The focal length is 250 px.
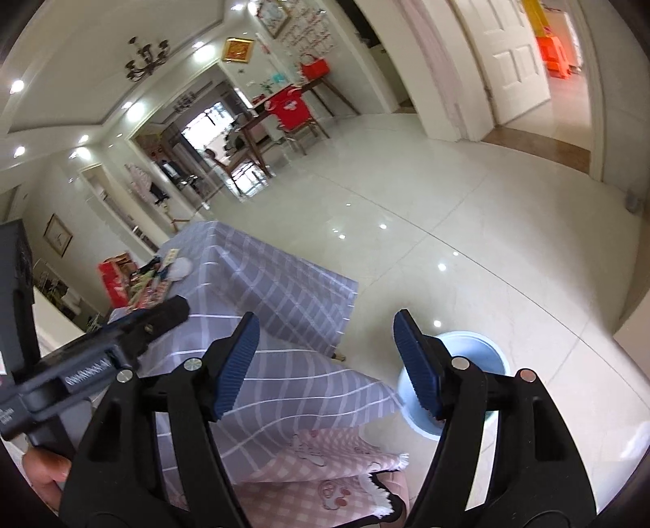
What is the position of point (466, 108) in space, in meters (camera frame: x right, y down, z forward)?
(0.833, -0.850, 1.168)

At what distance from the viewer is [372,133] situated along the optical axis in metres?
2.213

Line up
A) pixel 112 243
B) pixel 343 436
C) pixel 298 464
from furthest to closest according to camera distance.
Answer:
pixel 112 243
pixel 343 436
pixel 298 464

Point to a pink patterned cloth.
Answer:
(317, 479)

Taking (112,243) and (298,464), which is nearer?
(298,464)

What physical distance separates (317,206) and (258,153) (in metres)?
1.527

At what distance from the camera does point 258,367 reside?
255 millimetres

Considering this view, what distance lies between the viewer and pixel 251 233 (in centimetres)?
207.0

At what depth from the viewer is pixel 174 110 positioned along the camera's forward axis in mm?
3860

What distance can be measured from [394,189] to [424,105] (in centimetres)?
66.4

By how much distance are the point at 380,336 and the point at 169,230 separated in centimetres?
430.7

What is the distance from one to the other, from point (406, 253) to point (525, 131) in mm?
1214

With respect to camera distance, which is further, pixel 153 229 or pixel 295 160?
pixel 153 229

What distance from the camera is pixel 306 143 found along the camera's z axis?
317.5 cm

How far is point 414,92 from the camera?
1.361 m

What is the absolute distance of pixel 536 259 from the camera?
0.674 meters

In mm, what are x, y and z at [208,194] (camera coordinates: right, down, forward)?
(-2339, -1073, 4421)

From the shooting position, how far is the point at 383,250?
114.0 cm
